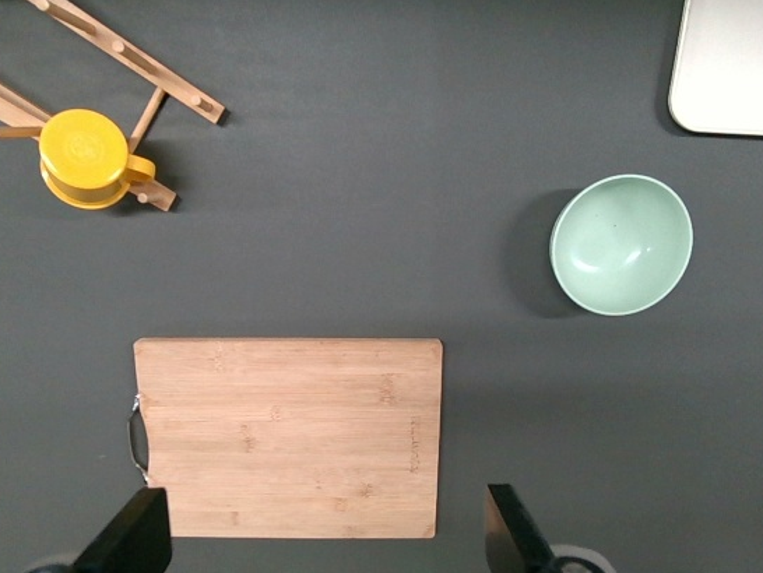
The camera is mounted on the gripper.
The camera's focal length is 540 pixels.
the yellow cup at (87, 164) left or right of hand - Left.
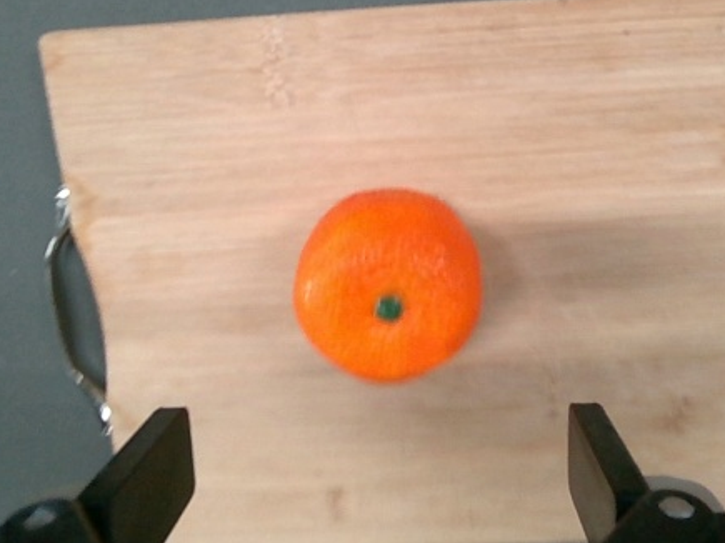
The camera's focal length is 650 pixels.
the board at (660, 162) left or right of hand - Right.
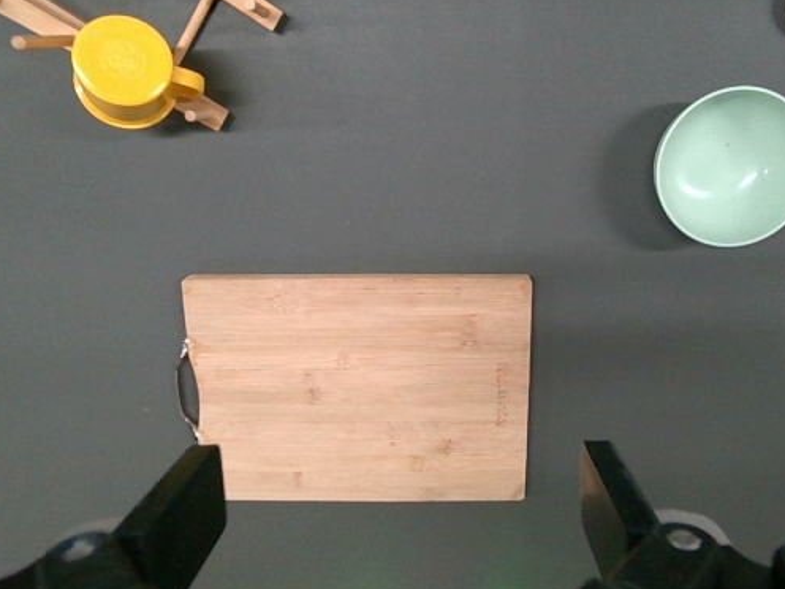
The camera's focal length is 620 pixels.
the yellow cup at (130, 84) left or right of hand - Left.
